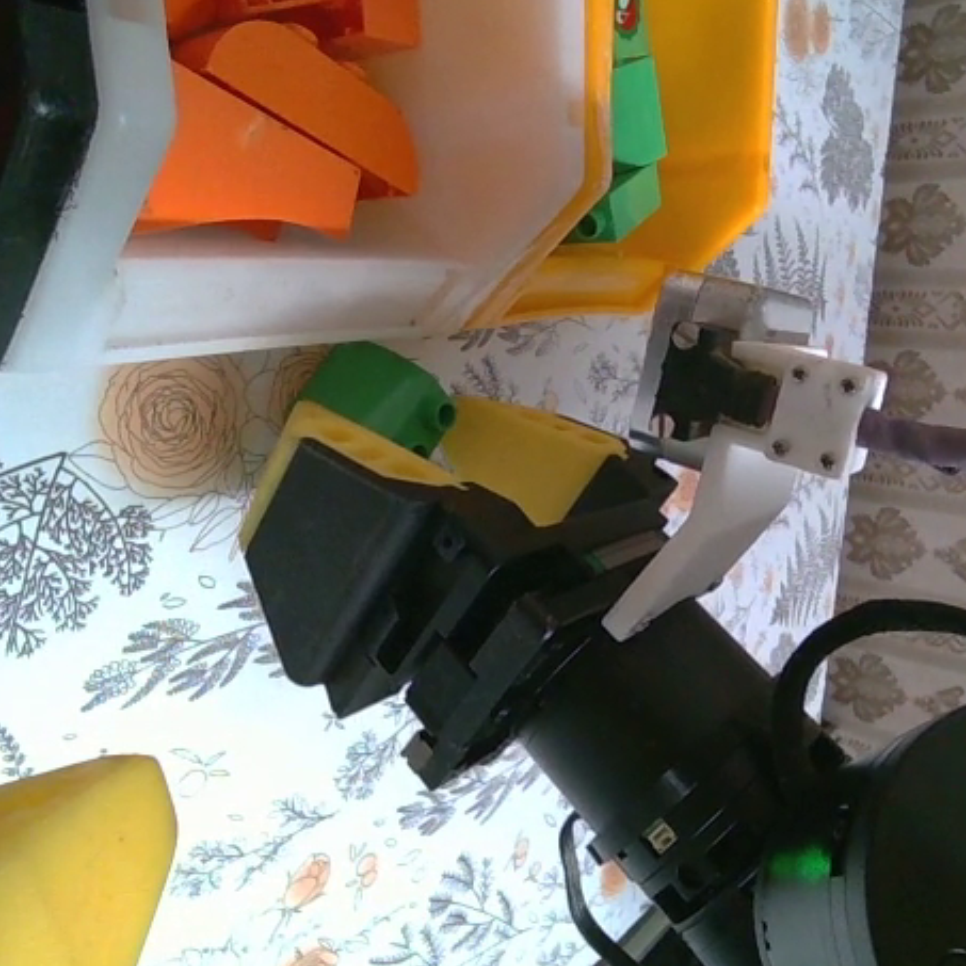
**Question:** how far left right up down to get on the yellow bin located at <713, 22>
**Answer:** 2 inches right; 4 inches up

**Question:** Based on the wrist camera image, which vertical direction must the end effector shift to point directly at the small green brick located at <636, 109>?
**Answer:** up

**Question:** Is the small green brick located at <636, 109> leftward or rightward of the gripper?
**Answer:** right

